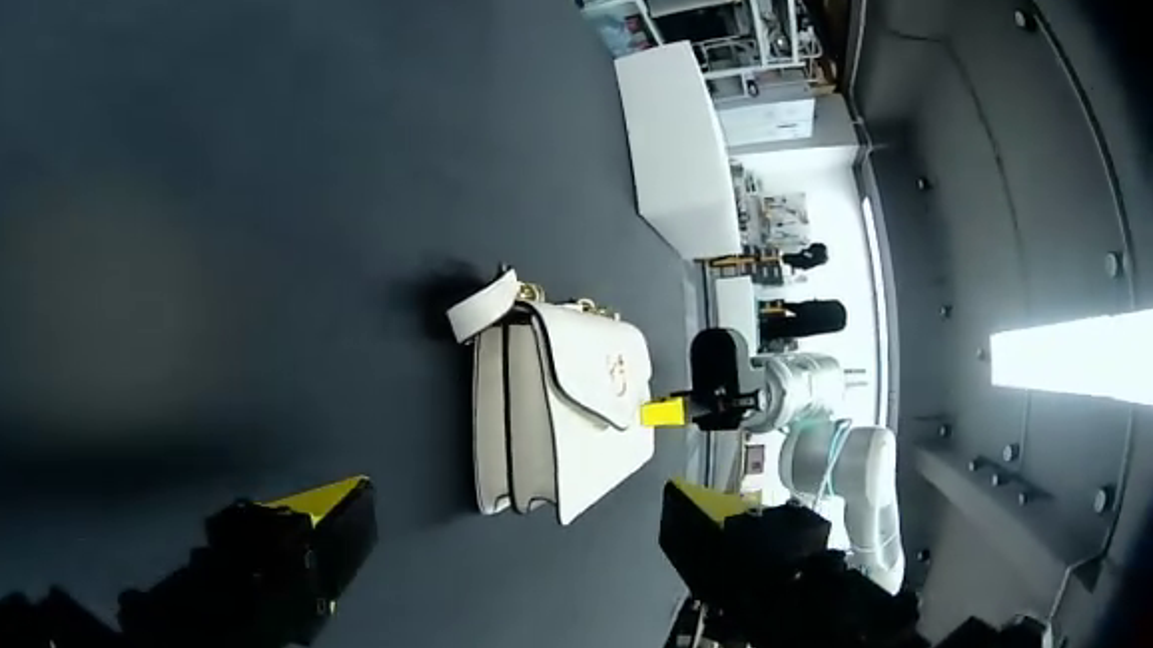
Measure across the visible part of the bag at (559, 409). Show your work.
Real span ≈ 13.9 cm
Edge pixels: (541, 294), (577, 515)
Span in the image = √((577 - 541)² + (515 - 294)²) = 224 px
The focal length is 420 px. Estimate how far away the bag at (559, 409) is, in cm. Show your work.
Depth = focal length × real span / span in the image = 420 × 13.9 / 224 = 26.1 cm
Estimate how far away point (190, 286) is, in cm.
12.7
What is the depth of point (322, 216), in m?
0.181
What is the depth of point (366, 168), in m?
0.203
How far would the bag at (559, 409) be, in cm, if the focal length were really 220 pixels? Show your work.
Depth = focal length × real span / span in the image = 220 × 13.9 / 224 = 13.7 cm
